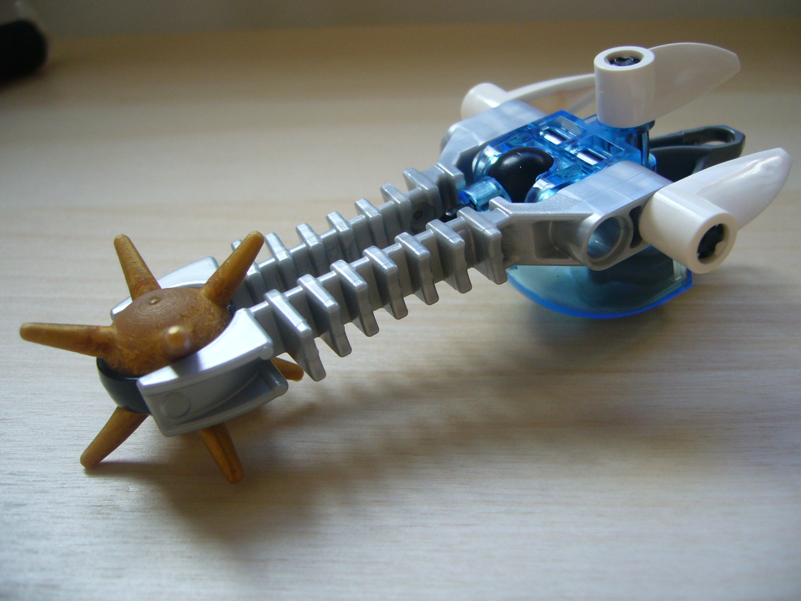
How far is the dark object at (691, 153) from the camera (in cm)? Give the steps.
Opposite edges: (656, 163), (745, 136)
True span ≈ 1.3 cm
Apparent span = √((745 - 656)² + (163 - 136)²) = 93 px
Focal length ≈ 810 px
Distance from the camera = focal length × true span / apparent span = 810 × 1.3 / 93 = 11.3 cm
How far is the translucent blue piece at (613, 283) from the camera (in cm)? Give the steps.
Opposite edges: (524, 295), (691, 272)
True span ≈ 2.5 cm
Apparent span = √((691 - 524)² + (295 - 272)²) = 169 px
Distance from the camera = focal length × true span / apparent span = 810 × 2.5 / 169 = 12.0 cm
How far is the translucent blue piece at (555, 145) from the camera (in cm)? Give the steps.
Opposite edges: (474, 175), (653, 124)
True span ≈ 2.5 cm
Apparent span = √((653 - 474)² + (175 - 124)²) = 186 px
Distance from the camera = focal length × true span / apparent span = 810 × 2.5 / 186 = 10.9 cm
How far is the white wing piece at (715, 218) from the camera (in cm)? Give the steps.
Opposite edges: (780, 147), (684, 266)
True span ≈ 1.8 cm
Apparent span = √((780 - 684)² + (266 - 147)²) = 153 px
Distance from the camera = focal length × true span / apparent span = 810 × 1.8 / 153 = 9.5 cm
